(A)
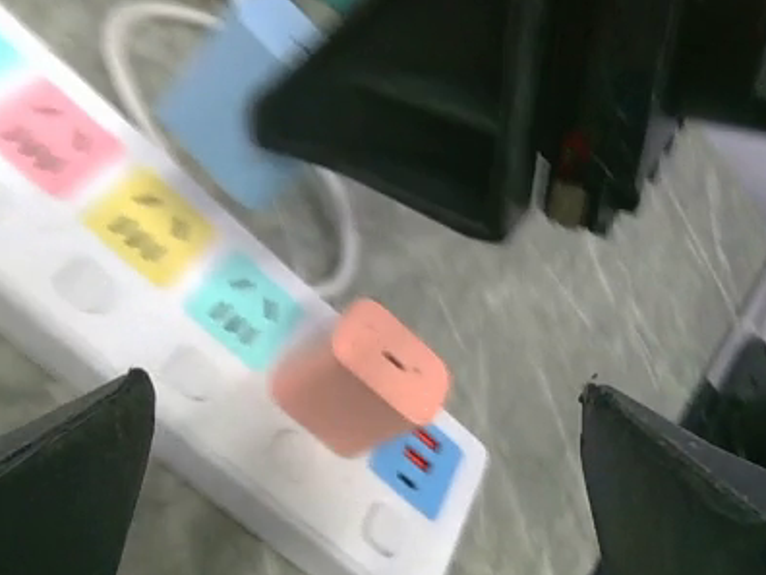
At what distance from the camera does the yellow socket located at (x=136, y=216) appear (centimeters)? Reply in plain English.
Close to 25.0 cm.
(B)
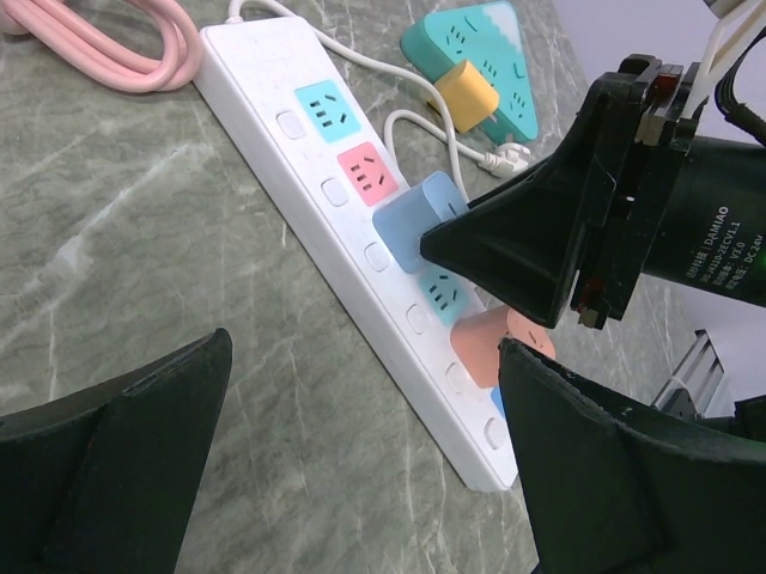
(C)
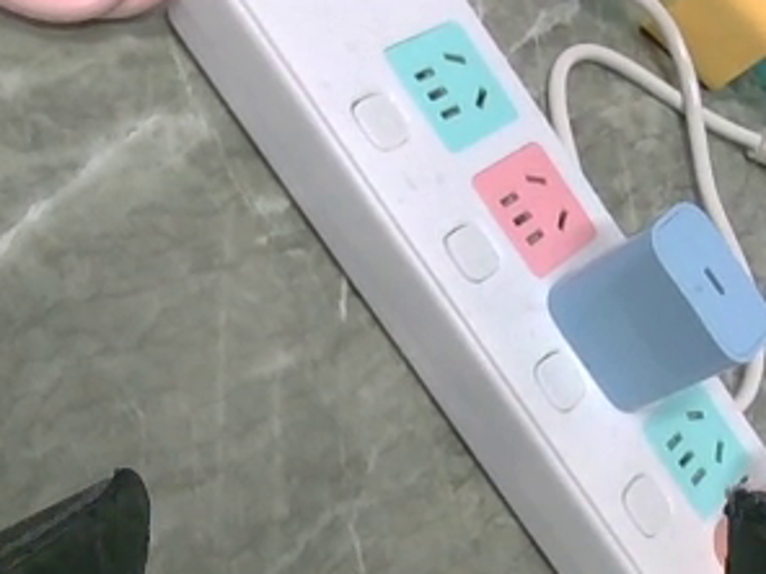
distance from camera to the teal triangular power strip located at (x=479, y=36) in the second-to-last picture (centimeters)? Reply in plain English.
I'd say 40.2 cm.
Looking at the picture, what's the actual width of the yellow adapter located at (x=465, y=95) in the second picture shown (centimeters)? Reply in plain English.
I'd put it at 3.6 cm.
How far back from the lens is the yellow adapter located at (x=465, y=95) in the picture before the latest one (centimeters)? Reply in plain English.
37.3 cm or so.
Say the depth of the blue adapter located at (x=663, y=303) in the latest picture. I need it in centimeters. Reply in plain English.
That's 25.3 cm.
